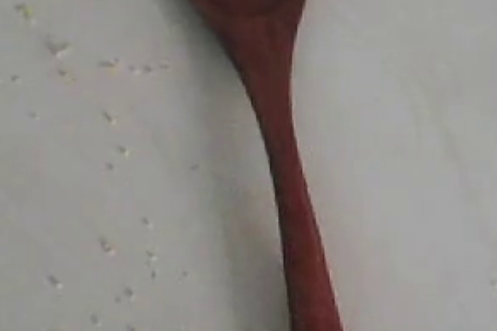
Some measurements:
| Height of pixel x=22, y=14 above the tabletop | 0.0 cm |
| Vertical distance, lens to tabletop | 22.8 cm |
